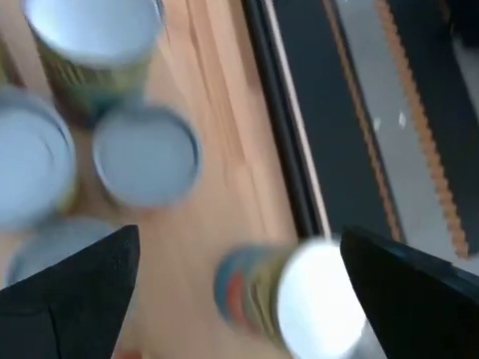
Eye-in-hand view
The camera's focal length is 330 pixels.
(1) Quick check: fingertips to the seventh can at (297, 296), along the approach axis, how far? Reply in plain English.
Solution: Approx. 2.1 in.
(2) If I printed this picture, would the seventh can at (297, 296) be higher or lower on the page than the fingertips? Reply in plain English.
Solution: In the picture, the seventh can at (297, 296) appears lower than the fingertips.
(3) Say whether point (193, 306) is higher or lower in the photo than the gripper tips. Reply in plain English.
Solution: In the photo, point (193, 306) appears lower than the gripper tips.
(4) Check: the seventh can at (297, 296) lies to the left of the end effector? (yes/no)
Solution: no
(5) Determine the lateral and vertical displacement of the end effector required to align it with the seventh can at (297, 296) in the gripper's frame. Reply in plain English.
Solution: Move 1.4 in to the right and 2.7 in down.
